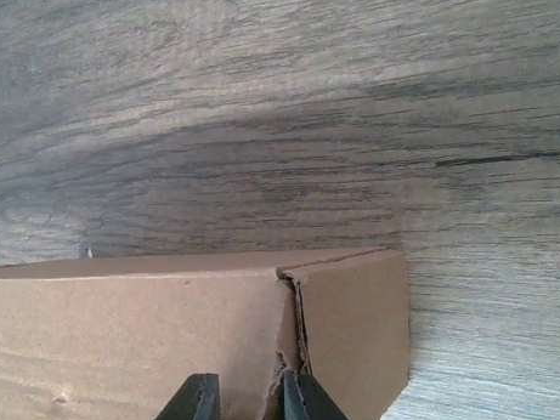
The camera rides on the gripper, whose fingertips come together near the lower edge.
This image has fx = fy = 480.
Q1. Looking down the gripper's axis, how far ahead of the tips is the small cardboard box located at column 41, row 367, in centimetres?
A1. Estimated 2.9 centimetres.

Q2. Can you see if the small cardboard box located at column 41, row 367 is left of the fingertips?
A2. yes

